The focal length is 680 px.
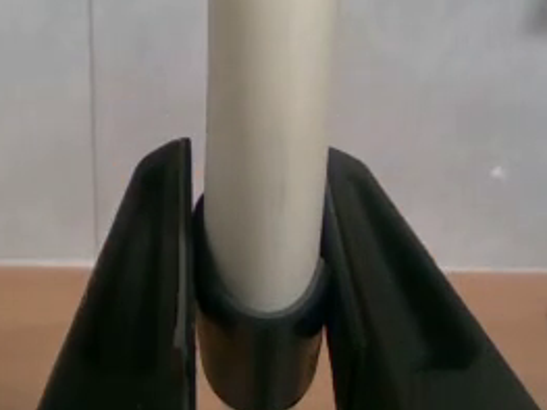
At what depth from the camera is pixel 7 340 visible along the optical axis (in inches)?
24.85

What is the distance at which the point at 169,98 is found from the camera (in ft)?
2.27

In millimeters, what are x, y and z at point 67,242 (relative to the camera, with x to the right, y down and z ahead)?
(-240, 44, 771)

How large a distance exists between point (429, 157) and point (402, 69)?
11.5 cm

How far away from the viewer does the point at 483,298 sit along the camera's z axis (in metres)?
0.82

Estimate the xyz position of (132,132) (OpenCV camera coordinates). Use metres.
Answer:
(-0.149, -0.077, 0.706)

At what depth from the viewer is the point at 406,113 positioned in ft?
2.42

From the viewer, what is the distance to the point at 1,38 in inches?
24.83

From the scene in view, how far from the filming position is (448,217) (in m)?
0.82

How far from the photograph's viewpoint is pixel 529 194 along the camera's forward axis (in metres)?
0.82

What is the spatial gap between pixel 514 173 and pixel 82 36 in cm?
50.5

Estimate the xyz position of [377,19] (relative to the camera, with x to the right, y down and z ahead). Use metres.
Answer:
(0.102, -0.182, 0.674)

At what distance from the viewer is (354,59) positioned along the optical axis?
2.277 ft

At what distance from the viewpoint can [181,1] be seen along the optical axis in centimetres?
63.6

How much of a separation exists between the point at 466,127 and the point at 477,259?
191 mm
